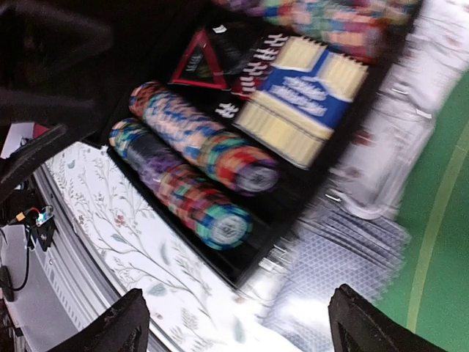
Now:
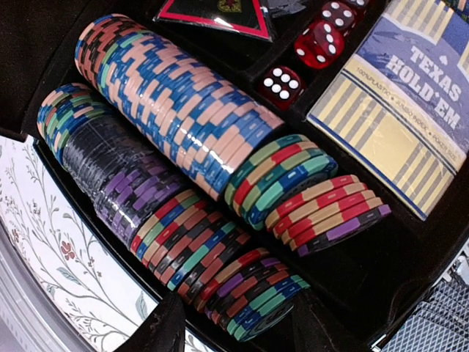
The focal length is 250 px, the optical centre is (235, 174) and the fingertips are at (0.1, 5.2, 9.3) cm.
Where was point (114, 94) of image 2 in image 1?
[150, 122]
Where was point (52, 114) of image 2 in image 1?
[120, 133]
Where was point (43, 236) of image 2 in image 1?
[104, 215]
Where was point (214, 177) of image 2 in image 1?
[191, 153]
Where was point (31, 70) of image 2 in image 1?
[106, 109]
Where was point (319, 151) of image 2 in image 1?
[237, 138]
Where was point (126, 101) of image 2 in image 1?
[156, 125]
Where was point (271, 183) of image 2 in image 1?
[213, 152]
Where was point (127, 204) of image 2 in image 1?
[156, 170]
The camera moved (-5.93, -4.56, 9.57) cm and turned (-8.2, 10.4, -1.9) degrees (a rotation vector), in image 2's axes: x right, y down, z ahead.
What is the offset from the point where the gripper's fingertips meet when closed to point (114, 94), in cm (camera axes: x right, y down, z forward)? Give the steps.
In image 1: (150, 122)
Lens distortion: too large to triangulate
Depth ≈ 9.2 cm
Right of the camera ≈ -5.0 cm
Down from the camera ≈ -3.3 cm
From the fingertips = (right, down, depth) - fingertips = (-5.0, -3.3, 9.2) - (0.1, 5.2, 9.3) = (-5.1, -8.5, -0.1) cm
Would the fingertips close on that exact spot? no
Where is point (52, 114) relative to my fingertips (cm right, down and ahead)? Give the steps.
In image 1: (120, 133)
Lens distortion: too large to triangulate
Depth ≈ 9.8 cm
Right of the camera ≈ -9.1 cm
Down from the camera ≈ -3.0 cm
From the fingertips = (right, down, depth) - fingertips = (-9.1, -3.0, 9.8) - (0.1, 5.2, 9.3) = (-9.2, -8.2, 0.5) cm
Would the fingertips close on that exact spot? no
